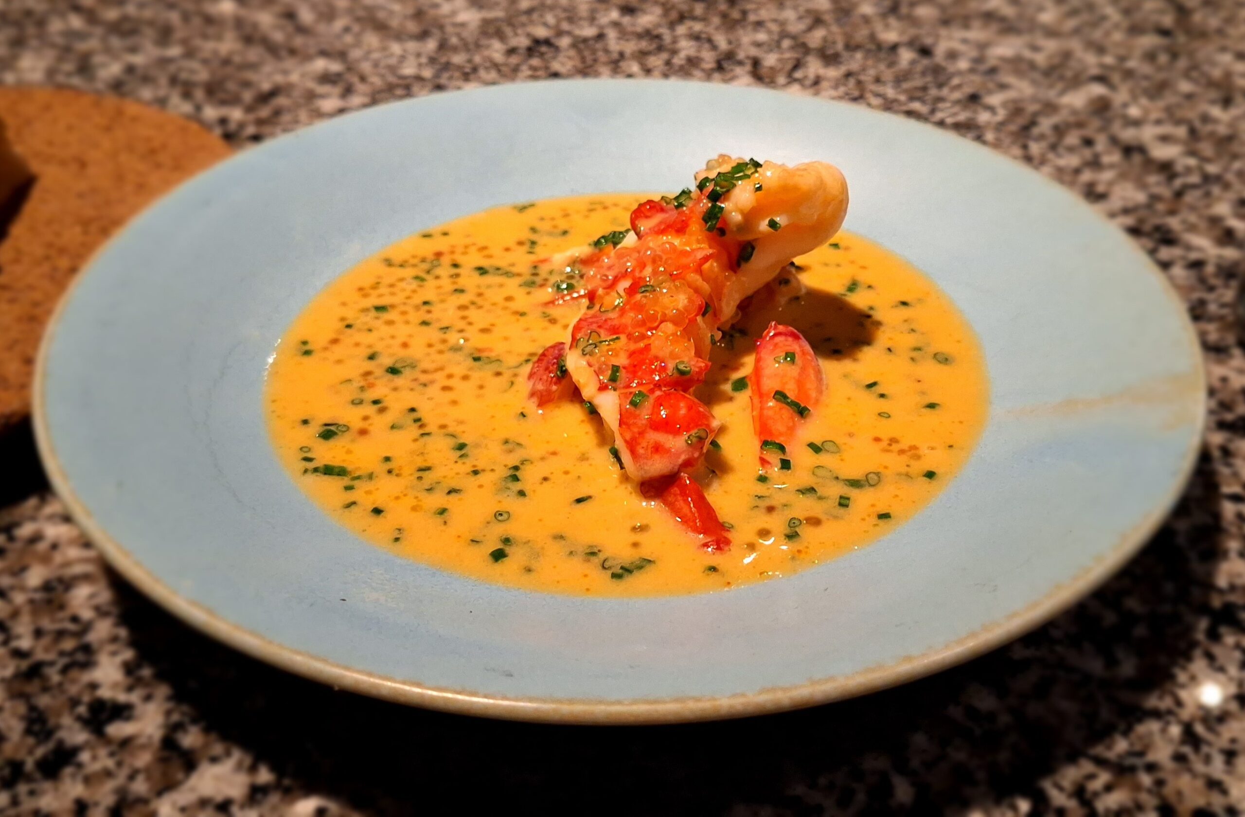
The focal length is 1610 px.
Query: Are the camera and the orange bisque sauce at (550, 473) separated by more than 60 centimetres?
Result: No
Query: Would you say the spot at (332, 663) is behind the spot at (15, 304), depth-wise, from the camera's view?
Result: No
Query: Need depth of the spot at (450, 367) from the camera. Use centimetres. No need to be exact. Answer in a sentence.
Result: It's 41 centimetres away.
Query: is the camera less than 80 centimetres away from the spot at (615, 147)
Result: Yes
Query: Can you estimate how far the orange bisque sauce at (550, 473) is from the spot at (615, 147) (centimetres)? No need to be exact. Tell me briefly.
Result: Somewhere around 15 centimetres.
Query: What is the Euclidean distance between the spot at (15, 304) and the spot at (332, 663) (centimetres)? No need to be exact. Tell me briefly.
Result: About 23 centimetres, straight-line.
